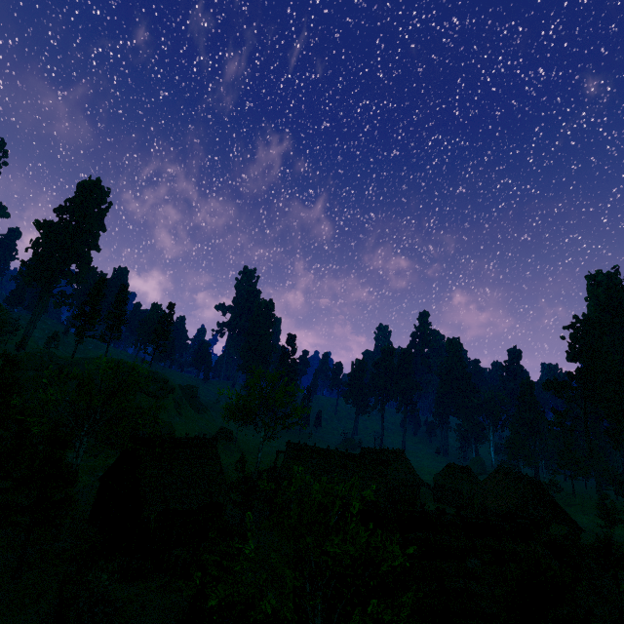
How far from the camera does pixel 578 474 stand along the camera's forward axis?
63156mm

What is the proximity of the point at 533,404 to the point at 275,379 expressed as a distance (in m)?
71.9

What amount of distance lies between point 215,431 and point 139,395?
60.7 ft

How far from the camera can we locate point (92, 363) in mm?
60312

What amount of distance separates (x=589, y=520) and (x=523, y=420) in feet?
89.0

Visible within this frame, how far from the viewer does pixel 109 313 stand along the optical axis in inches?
2714

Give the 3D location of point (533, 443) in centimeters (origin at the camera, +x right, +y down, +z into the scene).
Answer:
(5479, 3239, 7706)

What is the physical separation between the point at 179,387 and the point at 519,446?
8206cm

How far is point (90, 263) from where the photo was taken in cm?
7631

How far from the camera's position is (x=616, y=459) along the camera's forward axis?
72250 mm

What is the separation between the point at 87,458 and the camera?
42000 mm

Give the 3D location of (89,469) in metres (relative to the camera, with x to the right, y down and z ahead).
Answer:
(-28.03, 19.81, 39.25)

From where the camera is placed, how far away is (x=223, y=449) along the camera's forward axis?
60.7 m

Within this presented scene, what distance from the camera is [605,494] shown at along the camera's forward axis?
4519cm

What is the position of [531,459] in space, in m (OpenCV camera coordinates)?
(51.13, 34.35, 72.56)

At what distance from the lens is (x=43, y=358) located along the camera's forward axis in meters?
48.9
